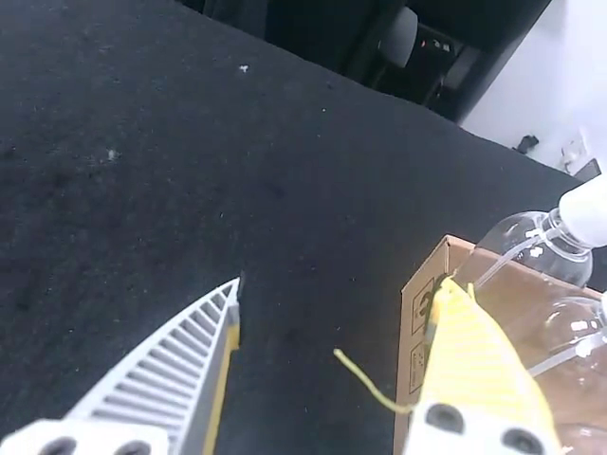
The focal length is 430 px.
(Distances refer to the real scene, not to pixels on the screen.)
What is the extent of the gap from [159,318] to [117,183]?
0.295ft

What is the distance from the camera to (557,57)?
57.22 inches

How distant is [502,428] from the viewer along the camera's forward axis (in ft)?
0.240

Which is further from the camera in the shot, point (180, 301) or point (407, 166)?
point (407, 166)

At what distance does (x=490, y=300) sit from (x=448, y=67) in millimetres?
1576

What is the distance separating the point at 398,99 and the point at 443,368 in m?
0.352

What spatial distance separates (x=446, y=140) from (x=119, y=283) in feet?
0.978

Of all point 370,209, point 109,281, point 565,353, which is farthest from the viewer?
point 370,209

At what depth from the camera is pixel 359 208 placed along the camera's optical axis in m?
0.293

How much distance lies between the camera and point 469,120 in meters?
1.731

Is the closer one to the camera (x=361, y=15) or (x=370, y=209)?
(x=370, y=209)

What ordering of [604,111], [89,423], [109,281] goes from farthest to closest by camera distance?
[604,111]
[109,281]
[89,423]

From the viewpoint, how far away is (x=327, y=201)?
0.289 m

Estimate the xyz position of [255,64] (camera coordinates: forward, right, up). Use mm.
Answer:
(376, -32, 137)

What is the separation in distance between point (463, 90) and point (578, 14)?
40.5 cm

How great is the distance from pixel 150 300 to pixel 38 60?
8.16 inches

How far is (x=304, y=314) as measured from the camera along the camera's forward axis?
226 millimetres

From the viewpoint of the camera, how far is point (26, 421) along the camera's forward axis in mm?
161

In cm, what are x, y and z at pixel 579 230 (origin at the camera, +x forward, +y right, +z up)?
(15.4, 10.2, -0.3)

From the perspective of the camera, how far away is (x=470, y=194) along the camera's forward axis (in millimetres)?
340

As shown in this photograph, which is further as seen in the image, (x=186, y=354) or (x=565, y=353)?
(x=565, y=353)

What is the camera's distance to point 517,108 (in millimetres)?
1598

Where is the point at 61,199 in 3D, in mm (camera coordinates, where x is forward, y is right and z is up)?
(230, -123, 12)
